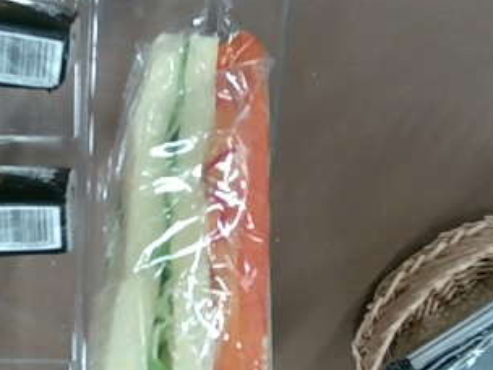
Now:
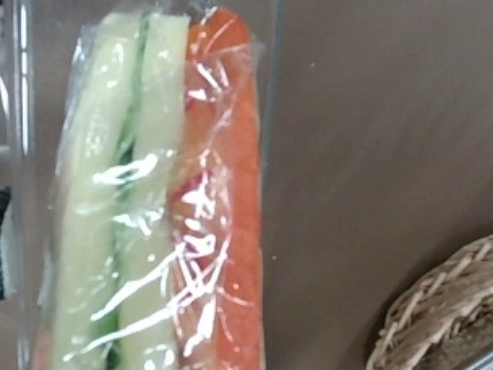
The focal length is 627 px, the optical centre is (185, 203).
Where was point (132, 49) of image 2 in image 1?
[178, 61]
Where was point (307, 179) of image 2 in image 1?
[307, 171]
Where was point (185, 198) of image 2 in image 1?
[217, 166]
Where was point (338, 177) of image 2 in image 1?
[334, 171]
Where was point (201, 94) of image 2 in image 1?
[227, 95]
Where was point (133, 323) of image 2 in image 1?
[181, 249]
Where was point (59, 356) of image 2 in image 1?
[129, 269]
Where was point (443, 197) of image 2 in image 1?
[425, 190]
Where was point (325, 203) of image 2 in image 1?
[322, 193]
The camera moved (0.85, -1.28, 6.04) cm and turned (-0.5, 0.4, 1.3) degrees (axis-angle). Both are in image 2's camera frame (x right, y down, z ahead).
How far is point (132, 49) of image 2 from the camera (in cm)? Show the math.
Match in image 1: (178, 61)
Lens distortion: small
Without the rotation = (178, 61) rotated by (0.5, -0.4, -1.3) degrees = (170, 55)
Shift in x = 170 - 132 = 38 px
Pixels from centre = 170 - 185 = -15 px
Depth = (focal length * move right - pixels from centre * move ahead) / shift = (627 * 0.85 - (-15) * 6.04) / 38 = (532.95 - (-90.6)) / 38 = 623.55 / 38 = 16.4 cm
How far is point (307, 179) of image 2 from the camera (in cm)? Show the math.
Match in image 1: (307, 171)
Lens distortion: small
Without the rotation = (307, 171) rotated by (0.5, -0.4, -1.3) degrees = (302, 163)
Shift in y = 163 - 179 = -16 px
Pixels from centre = 163 - 203 = -40 px
Depth = (focal length * move down - pixels from centre * move ahead) / shift = (627 * (-1.28) - (-40) * 6.04) / (-16) = (-802.56 - (-241.6)) / (-16) = -560.96 / (-16) = 35.1 cm
